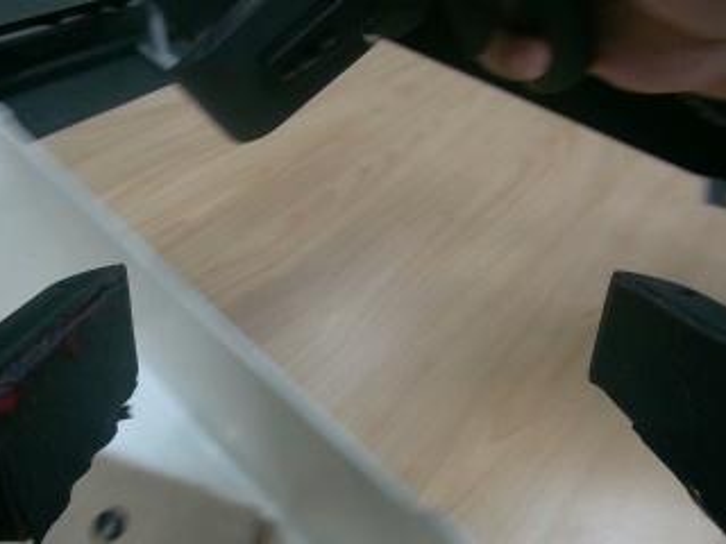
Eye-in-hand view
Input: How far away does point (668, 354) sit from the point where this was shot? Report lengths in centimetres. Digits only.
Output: 8.0
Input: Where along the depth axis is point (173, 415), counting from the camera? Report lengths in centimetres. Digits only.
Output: 28.2
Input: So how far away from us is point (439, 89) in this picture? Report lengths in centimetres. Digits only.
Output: 57.6
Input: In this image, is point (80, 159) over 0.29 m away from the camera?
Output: Yes
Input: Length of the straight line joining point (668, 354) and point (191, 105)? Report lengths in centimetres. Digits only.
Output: 52.7
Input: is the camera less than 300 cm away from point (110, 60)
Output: Yes
